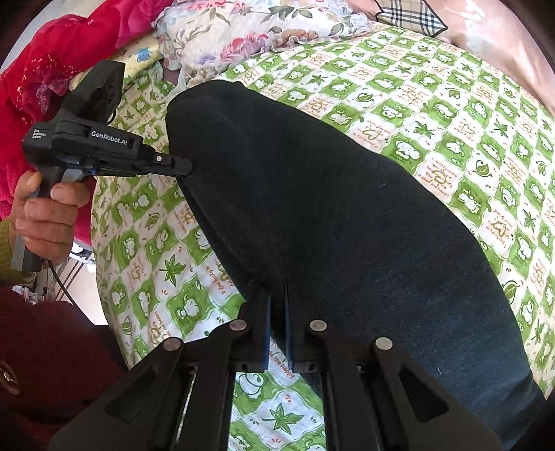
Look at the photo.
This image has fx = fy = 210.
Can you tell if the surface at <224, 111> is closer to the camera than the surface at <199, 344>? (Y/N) N
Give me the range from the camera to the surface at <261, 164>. 7.4 in
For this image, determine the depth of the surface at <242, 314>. 3.4 in
